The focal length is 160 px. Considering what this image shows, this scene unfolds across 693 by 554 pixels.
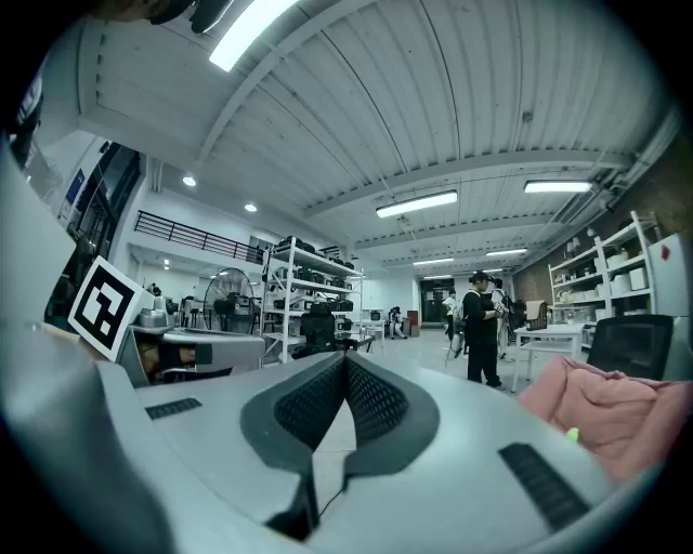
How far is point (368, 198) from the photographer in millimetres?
2320

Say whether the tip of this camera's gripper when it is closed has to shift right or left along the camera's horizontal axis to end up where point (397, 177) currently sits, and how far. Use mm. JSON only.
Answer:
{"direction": "right", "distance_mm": 696}

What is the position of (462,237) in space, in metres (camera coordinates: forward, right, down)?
(3.721, 3.006, -0.937)

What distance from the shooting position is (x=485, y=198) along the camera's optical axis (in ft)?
7.174

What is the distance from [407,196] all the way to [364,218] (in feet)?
3.318

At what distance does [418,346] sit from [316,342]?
3428mm

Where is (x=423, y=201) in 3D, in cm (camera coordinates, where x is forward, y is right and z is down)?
(202.3, 104.0, -98.2)

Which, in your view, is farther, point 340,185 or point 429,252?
point 429,252

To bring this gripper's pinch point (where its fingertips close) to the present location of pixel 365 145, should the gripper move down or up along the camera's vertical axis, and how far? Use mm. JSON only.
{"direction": "up", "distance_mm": 1541}

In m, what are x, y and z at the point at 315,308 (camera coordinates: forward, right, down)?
(2.204, -0.448, 0.495)

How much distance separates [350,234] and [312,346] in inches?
112.82

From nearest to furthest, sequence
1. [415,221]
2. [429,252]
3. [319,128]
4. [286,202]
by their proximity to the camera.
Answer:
[319,128] < [286,202] < [415,221] < [429,252]

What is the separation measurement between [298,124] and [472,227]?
369.2 cm

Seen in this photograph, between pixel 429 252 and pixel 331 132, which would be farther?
pixel 429 252

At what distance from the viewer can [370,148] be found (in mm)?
1654

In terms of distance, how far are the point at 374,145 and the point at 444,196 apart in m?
1.106

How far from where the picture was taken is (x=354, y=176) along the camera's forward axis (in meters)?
2.133

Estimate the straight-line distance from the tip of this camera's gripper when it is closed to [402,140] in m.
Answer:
2.166

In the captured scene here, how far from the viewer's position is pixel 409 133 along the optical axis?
1389 mm

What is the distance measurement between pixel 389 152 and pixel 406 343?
4.851m

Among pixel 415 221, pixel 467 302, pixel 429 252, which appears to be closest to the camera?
pixel 467 302

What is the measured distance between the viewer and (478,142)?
1.271 metres

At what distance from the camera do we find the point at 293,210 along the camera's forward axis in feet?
9.284

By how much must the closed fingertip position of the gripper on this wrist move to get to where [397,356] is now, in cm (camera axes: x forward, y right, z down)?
(324.9, 112.6, 182.3)

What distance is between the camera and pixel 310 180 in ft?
7.276

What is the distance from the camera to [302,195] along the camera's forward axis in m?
2.555

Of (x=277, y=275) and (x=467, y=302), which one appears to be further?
(x=277, y=275)
